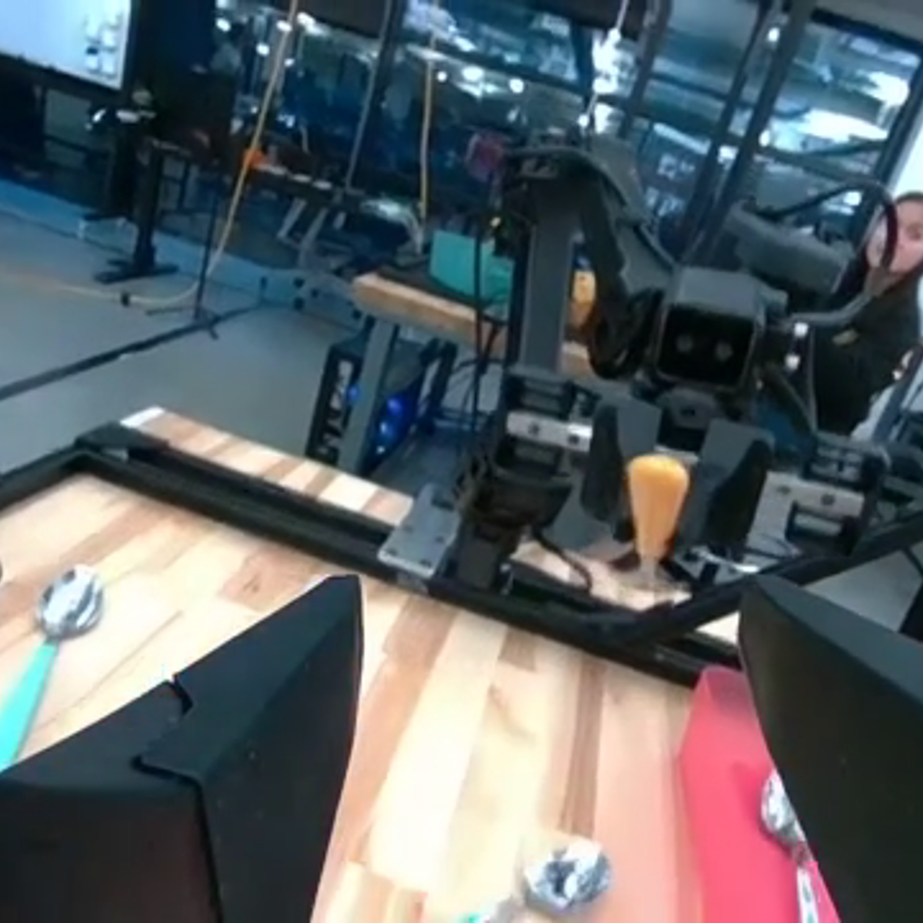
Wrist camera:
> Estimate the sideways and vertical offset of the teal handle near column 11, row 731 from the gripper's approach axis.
10.2 inches left; 8.9 inches down
